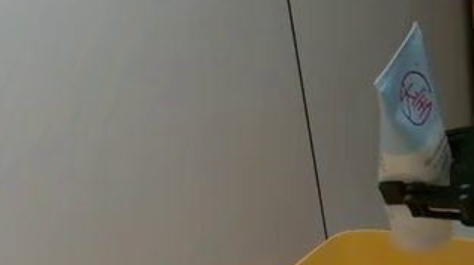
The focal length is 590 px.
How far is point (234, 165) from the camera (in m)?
0.594
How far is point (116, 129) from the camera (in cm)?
49.1
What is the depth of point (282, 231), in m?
0.660
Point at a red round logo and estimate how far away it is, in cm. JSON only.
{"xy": [417, 102], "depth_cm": 39.6}
